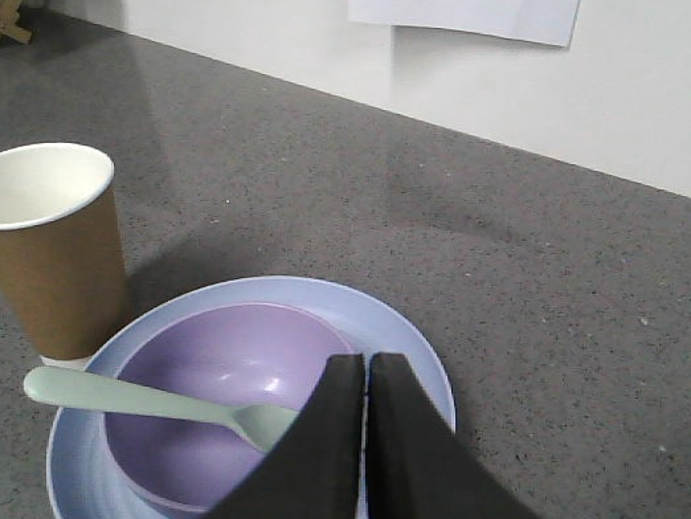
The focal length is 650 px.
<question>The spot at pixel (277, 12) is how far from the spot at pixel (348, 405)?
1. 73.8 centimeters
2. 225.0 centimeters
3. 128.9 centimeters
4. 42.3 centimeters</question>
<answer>1</answer>
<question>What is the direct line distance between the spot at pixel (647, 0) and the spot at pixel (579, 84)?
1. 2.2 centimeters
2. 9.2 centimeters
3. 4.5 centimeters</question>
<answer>2</answer>
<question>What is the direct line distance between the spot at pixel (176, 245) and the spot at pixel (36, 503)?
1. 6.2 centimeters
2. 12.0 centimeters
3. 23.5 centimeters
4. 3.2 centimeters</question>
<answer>3</answer>
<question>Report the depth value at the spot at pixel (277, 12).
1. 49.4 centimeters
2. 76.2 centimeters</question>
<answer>2</answer>
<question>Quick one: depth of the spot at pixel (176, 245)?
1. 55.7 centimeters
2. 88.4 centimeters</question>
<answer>1</answer>
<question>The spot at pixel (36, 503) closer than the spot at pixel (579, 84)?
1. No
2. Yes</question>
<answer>2</answer>
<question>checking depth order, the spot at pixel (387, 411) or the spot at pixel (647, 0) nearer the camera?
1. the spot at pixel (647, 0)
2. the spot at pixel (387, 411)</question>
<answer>2</answer>
